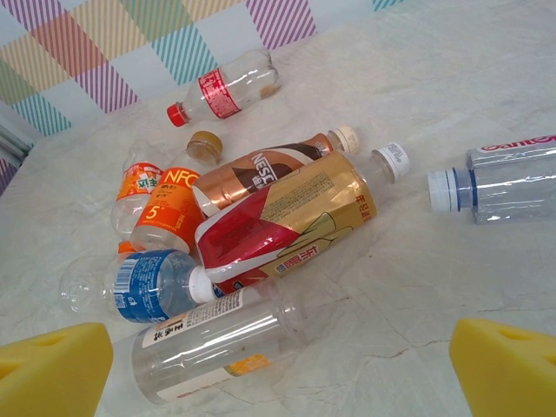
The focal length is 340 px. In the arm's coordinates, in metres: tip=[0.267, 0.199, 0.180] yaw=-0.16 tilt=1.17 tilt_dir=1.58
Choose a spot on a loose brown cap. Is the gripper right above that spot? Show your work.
Loose brown cap: pixel (204, 143)
Where the gripper would land: below the image
Error right in the image ≈ -0.142 m
Error up in the image ≈ 0.280 m
Image right, in the arm's axes = (cos(yaw), sin(yaw)) = (cos(-0.16), sin(-0.16)) = (0.987, -0.159)
Image up, in the arm's axes = (-sin(yaw), cos(yaw)) = (0.159, 0.987)
Move = error right · image right + error up · image up = -0.142 · (0.987, -0.159) + 0.280 · (0.159, 0.987) = (-0.096, 0.299) m
New position = tip + move = (0.267, 0.199) + (-0.096, 0.299) = (0.171, 0.498) m
Length of the move = √((-0.096)² + 0.299²) = 0.314 m
Lined up (within 0.02 m)? 0.314 ≥ 0.02, so no
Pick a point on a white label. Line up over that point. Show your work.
White label: pixel (193, 382)
Where the gripper would land: below the image
Error right in the image ≈ -0.115 m
Error up in the image ≈ 0.023 m
Image right, in the arm's axes = (cos(yaw), sin(yaw)) = (cos(-0.16), sin(-0.16)) = (0.987, -0.159)
Image up, in the arm's axes = (-sin(yaw), cos(yaw)) = (0.159, 0.987)
Move = error right · image right + error up · image up = -0.115 · (0.987, -0.159) + 0.023 · (0.159, 0.987) = (-0.110, 0.041) m
New position = tip + move = (0.267, 0.199) + (-0.110, 0.041) = (0.157, 0.240) m
Length of the move = √((-0.110)² + 0.041²) = 0.117 m
Lined up to begin with (within 0.02 m)? 0.117 ≥ 0.02, so no
